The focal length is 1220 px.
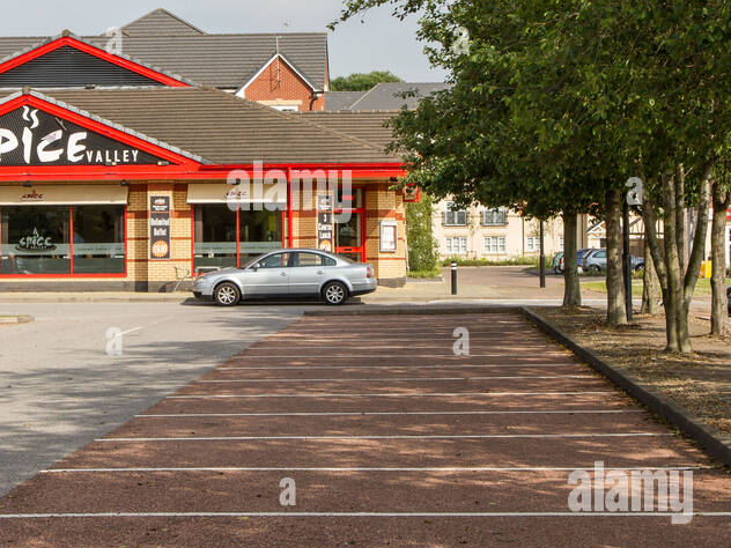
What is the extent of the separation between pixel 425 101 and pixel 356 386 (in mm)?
11661

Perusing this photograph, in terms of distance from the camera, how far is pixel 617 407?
1326 centimetres

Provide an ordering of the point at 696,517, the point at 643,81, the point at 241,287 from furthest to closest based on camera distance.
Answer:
the point at 241,287, the point at 643,81, the point at 696,517

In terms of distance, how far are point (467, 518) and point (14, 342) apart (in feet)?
49.8

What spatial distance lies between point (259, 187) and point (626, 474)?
98.6ft

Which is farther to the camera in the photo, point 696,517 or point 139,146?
point 139,146

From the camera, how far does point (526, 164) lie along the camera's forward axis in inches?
790

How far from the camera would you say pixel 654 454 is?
10.3 meters

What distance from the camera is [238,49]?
6402 cm

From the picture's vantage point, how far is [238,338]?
22.8 meters

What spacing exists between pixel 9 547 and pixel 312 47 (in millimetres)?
61973

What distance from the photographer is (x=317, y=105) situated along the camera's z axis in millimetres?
67147

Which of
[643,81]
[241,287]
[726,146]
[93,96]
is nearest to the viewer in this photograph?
[643,81]

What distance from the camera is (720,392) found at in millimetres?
13261

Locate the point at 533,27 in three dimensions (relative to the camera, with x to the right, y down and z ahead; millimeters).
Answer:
(1633, -2407, 11996)

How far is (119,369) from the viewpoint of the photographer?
55.5 ft

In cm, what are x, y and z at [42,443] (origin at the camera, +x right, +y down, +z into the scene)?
(-284, 149, 1062)

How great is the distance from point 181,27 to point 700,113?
195 feet

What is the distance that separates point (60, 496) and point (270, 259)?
25814mm

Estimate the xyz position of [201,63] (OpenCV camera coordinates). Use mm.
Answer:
(-8530, -11007, 63200)

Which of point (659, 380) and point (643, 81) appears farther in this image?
point (659, 380)

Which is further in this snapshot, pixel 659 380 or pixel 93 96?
pixel 93 96

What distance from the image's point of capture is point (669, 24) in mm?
10249
